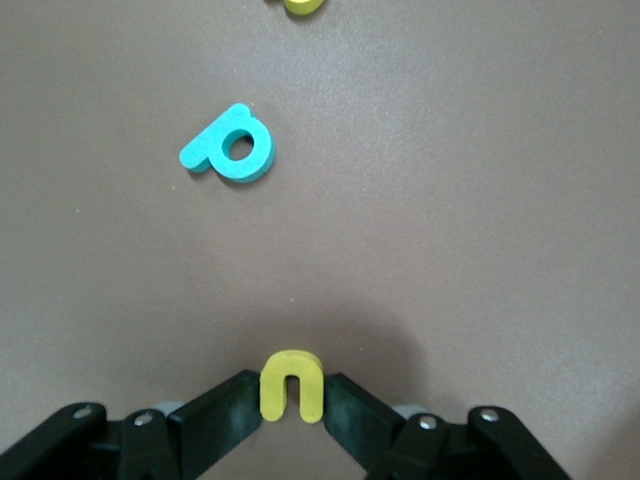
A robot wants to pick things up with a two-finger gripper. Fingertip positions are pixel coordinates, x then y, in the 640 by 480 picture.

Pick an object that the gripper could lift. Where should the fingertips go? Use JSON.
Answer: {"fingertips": [[194, 108], [273, 204]]}

